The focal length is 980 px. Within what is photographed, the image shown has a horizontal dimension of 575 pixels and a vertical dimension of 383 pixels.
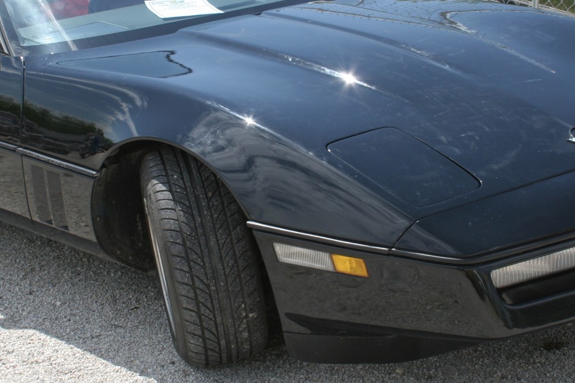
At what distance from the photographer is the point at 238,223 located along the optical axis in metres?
2.68

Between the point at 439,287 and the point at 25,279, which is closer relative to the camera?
the point at 439,287

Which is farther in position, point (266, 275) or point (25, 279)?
point (25, 279)

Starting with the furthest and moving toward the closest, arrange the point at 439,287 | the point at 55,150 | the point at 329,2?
the point at 329,2
the point at 55,150
the point at 439,287

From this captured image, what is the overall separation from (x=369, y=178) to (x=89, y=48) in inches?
49.7

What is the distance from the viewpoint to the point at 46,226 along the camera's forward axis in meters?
3.28

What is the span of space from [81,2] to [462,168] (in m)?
1.63

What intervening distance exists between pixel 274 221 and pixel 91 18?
4.22ft

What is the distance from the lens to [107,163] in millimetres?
2955

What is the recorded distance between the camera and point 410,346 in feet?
8.23

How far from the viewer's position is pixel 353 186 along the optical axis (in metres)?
2.45

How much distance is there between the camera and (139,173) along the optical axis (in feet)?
9.85

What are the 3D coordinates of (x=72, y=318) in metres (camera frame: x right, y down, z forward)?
(-0.74, 0.44, 3.38)

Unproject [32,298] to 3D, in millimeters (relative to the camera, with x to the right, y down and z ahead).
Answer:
(-926, 390, 3560)

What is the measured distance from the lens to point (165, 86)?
2.87 meters

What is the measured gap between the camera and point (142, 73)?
2.98m

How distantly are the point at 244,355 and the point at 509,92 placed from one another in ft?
3.51

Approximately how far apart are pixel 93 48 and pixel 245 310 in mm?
1097

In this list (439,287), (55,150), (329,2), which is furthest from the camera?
(329,2)

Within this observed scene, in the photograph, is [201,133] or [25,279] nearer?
[201,133]

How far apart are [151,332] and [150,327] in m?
0.04

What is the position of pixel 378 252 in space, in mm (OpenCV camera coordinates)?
(220, 146, 2407)

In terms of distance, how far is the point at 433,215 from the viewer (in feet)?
7.88
